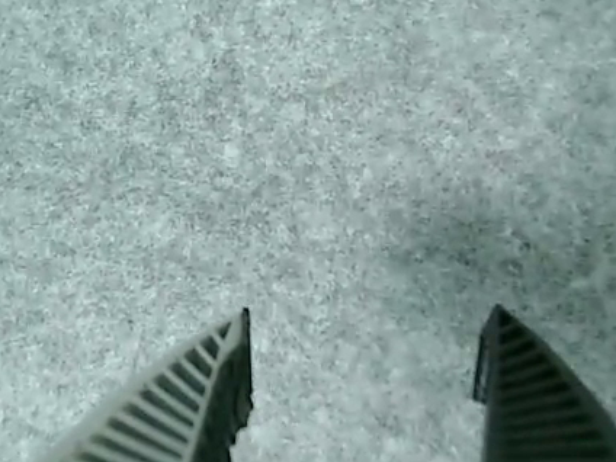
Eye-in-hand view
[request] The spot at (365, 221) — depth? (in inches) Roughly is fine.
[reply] 7in
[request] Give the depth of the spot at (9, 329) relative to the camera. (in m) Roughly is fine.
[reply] 0.19m
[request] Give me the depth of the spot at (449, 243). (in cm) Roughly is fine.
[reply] 17cm
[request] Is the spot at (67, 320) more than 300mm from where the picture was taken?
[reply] Nope
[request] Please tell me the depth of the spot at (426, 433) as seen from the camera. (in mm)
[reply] 172mm
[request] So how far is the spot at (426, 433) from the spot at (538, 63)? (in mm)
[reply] 98mm
